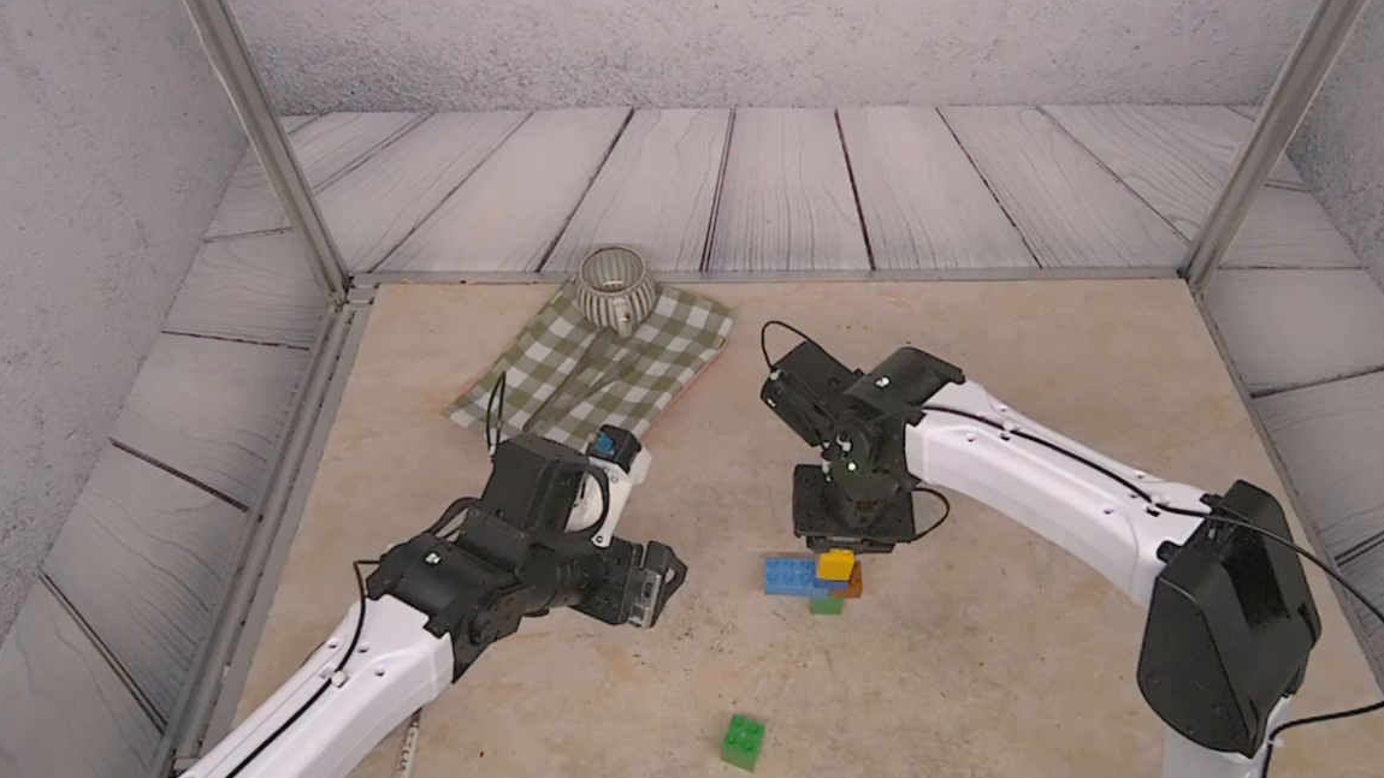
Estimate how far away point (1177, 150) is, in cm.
113.3
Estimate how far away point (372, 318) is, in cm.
120.6
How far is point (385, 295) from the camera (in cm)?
123.3
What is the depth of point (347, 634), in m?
0.516
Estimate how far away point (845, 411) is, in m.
0.626
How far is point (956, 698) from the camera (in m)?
0.871
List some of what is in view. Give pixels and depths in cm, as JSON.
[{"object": "green lego brick", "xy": [743, 741], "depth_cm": 81.2}]
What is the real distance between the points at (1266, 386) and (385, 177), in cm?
113.4
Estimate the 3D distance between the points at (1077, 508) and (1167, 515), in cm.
4.7
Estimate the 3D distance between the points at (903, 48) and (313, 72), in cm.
67.0
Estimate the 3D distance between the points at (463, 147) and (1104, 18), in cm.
75.3
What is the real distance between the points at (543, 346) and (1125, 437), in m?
0.713
